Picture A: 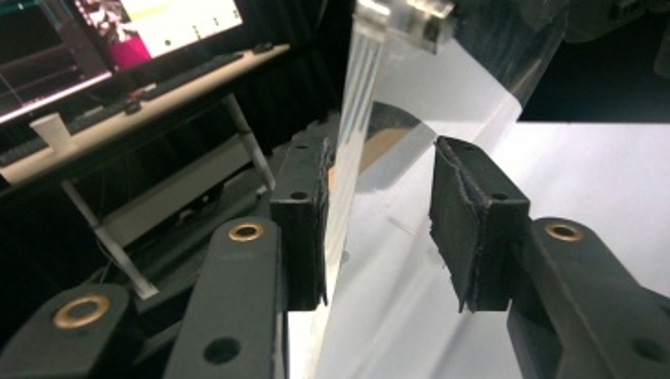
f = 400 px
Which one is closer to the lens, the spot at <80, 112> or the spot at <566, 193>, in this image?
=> The spot at <566, 193>.
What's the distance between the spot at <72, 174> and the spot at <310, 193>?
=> 116.4 cm.
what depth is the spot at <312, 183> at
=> 8.9 cm.
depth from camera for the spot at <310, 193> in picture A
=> 8.5 cm.
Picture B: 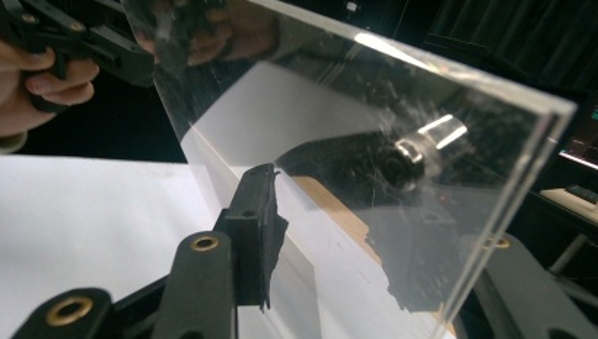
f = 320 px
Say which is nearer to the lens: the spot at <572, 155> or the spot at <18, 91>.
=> The spot at <18, 91>.
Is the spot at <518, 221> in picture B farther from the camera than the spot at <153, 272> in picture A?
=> No.
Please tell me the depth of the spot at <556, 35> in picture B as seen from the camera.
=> 184.2 cm.
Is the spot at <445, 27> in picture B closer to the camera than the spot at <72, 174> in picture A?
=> No.
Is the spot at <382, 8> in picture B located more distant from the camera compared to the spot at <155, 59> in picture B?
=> Yes.
